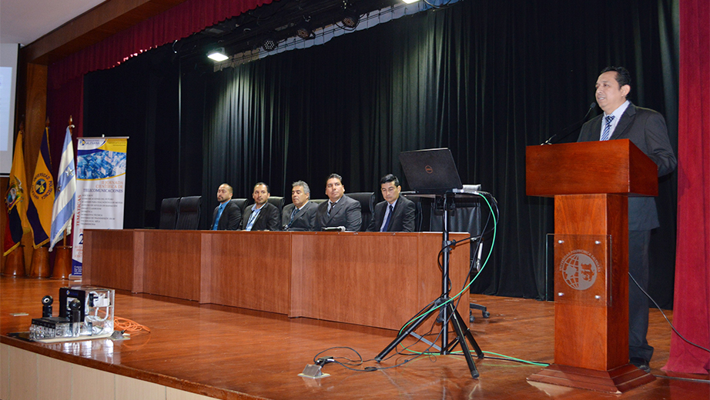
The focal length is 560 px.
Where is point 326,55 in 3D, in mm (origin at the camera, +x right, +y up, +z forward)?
(-366, 1888, 7344)

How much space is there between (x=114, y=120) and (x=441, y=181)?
716 cm

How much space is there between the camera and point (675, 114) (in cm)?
446

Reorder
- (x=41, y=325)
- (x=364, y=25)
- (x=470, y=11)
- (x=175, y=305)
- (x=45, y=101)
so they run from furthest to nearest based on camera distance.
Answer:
(x=45, y=101)
(x=364, y=25)
(x=470, y=11)
(x=175, y=305)
(x=41, y=325)

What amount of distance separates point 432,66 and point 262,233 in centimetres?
299

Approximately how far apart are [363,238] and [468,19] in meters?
3.28

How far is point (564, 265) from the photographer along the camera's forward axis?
86.1 inches

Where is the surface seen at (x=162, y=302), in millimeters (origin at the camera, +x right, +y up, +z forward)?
(-1625, -869, 4773)

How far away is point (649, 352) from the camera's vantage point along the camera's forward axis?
247cm

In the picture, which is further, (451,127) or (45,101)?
(45,101)

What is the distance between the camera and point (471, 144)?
19.2 ft

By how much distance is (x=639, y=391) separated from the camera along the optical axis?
2078 mm

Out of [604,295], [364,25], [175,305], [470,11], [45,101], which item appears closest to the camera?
[604,295]

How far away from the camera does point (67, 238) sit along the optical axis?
8.26m

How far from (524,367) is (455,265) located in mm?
965

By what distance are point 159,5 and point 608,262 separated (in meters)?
5.37

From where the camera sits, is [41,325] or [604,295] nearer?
[604,295]

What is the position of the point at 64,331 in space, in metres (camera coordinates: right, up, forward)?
(-1.51, -0.68, 2.93)

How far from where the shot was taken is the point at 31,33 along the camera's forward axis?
774 centimetres

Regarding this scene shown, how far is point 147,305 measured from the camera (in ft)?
14.9

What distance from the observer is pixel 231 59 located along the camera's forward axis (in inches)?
340

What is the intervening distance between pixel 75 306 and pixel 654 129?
115 inches

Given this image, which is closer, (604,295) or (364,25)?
(604,295)
